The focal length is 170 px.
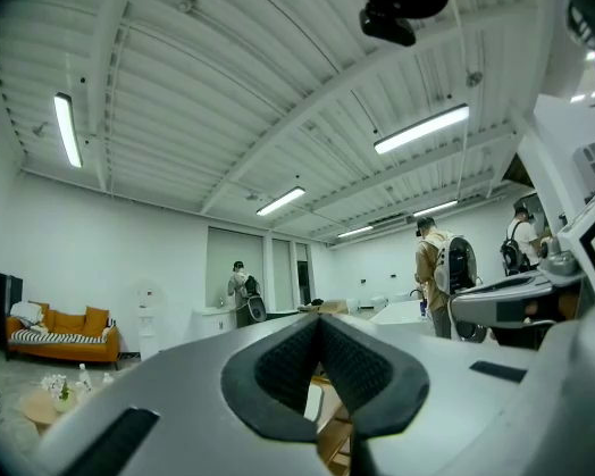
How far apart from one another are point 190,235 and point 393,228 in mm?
5226

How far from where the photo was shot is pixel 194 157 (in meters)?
2.017

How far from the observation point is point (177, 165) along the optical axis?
2.100 m

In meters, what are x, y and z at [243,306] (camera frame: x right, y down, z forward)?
(-0.933, 1.166, 2.814)

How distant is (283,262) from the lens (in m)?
4.870

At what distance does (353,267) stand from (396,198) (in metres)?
2.893

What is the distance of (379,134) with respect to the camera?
1800mm

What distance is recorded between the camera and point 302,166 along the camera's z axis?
242.8cm

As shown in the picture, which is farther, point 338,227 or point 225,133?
point 338,227

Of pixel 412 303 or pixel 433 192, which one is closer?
pixel 412 303

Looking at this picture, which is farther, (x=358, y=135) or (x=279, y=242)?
(x=279, y=242)

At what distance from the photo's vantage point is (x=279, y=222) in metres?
4.291

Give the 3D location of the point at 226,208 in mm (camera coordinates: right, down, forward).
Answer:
(-1534, -625, 3568)

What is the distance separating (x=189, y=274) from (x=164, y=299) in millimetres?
628

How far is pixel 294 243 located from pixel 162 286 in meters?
3.577

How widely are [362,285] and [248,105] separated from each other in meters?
5.585

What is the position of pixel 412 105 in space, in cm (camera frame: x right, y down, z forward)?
(123.2, -146.4, 132.7)

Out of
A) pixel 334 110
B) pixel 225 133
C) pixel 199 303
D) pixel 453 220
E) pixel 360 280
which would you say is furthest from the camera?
pixel 360 280

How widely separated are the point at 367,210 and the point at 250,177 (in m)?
2.985

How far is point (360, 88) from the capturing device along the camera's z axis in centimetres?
124.2

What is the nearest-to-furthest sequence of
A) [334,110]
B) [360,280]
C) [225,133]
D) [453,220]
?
[334,110]
[225,133]
[453,220]
[360,280]

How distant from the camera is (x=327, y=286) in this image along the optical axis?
18.623 ft

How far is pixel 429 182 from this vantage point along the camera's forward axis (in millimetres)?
2834
